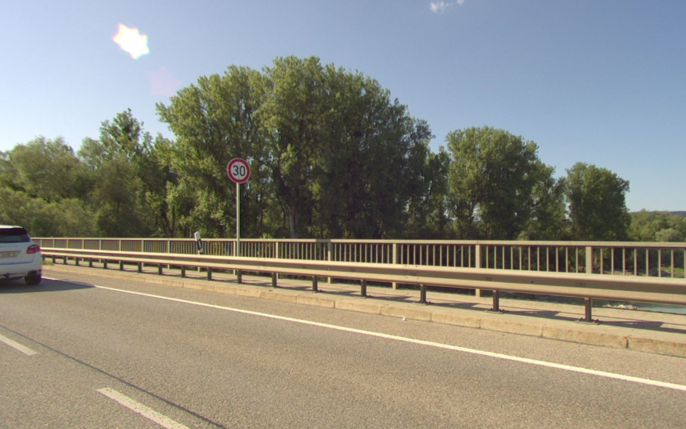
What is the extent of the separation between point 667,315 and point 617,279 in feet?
5.13

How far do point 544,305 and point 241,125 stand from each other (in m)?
76.0

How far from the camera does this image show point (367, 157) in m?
72.5

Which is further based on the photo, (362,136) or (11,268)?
(362,136)

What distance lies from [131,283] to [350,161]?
201ft

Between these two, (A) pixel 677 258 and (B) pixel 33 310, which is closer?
(A) pixel 677 258

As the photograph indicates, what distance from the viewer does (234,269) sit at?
11419 millimetres

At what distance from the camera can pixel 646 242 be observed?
6.81m

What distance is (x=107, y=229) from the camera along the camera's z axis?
66125 mm

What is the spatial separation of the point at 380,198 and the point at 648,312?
7081cm

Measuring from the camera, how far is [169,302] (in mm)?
10389

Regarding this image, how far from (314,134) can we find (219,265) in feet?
200

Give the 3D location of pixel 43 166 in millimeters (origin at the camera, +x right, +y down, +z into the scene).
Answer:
(-36064, -5612, 60548)

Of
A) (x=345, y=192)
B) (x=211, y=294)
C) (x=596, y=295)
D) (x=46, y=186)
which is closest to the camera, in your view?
(x=596, y=295)

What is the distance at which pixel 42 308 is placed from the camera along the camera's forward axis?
978 centimetres

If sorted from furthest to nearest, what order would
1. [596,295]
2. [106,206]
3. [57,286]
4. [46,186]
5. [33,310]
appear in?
1. [106,206]
2. [46,186]
3. [57,286]
4. [33,310]
5. [596,295]

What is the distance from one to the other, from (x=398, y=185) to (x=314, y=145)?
15033mm

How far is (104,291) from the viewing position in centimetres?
1274

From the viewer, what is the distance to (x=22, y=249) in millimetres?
12786

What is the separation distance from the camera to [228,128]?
73.4m

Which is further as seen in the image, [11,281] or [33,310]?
[11,281]

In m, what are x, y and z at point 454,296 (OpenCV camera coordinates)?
(2.07, 1.46, 8.91)

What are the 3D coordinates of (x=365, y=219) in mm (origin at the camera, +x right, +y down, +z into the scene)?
(3550, 714, 75811)
